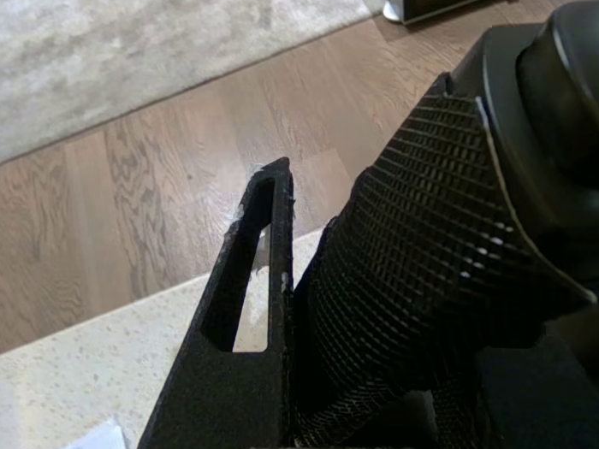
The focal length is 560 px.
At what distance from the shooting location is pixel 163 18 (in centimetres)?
198.4

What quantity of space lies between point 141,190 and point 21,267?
0.388 m

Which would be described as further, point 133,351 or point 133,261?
point 133,261

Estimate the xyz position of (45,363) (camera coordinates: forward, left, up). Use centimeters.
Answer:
(41.7, 18.8, -10.3)

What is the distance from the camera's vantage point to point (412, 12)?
5.544 feet

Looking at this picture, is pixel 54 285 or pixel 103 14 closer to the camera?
pixel 54 285

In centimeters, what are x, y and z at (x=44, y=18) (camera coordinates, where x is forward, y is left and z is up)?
(210.2, 97.7, 79.4)

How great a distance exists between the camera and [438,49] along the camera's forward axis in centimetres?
168.4

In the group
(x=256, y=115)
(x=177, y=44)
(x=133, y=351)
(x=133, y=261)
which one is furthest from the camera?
(x=177, y=44)

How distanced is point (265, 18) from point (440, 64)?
0.635m

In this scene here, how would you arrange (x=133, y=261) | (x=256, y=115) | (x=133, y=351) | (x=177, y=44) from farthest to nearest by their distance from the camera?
(x=177, y=44) > (x=256, y=115) > (x=133, y=261) > (x=133, y=351)

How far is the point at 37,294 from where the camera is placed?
1.497 m

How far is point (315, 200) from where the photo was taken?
4.894 ft

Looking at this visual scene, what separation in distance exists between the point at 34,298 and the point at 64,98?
2.392 ft

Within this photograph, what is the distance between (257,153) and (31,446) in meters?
1.258

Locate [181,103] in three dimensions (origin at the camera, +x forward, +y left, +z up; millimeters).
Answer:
(1757, 373, 386)

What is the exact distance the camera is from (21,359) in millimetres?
420

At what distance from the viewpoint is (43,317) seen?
145.8cm

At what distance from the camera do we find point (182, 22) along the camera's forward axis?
195.7cm

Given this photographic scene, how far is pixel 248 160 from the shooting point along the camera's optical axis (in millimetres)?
1576

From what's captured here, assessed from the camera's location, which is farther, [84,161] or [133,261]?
[84,161]

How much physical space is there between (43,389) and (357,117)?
4.349 ft

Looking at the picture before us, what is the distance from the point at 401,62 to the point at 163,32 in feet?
2.819
